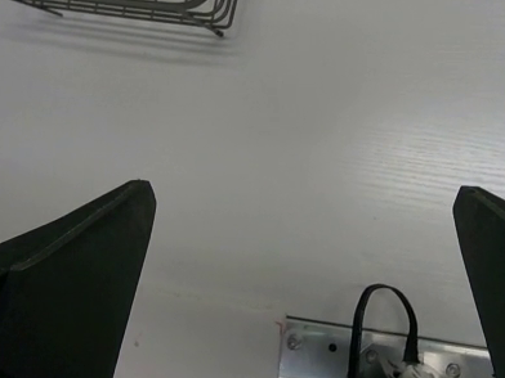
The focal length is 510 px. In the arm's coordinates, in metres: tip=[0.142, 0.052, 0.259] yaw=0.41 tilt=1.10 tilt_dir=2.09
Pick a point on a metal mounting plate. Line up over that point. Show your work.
Metal mounting plate: pixel (316, 347)
Where the gripper would land: (376, 226)
Error right in the image ≈ -0.048 m
Error up in the image ≈ -0.090 m
Image right, in the arm's axes = (cos(yaw), sin(yaw)) = (cos(0.41), sin(0.41)) = (0.917, 0.399)
Image up, in the arm's axes = (-sin(yaw), cos(yaw)) = (-0.399, 0.917)
Move = error right × image right + error up × image up = -0.048 × (0.917, 0.399) + (-0.090) × (-0.399, 0.917) = (-0.008, -0.102) m
Goal = tip + move = (0.142, 0.052) + (-0.008, -0.102) = (0.134, -0.050) m
Length of the move = √((-0.008)² + (-0.102)²) = 0.102 m
Lined up before the move (within 0.02 m)? 0.102 ≥ 0.02, so no
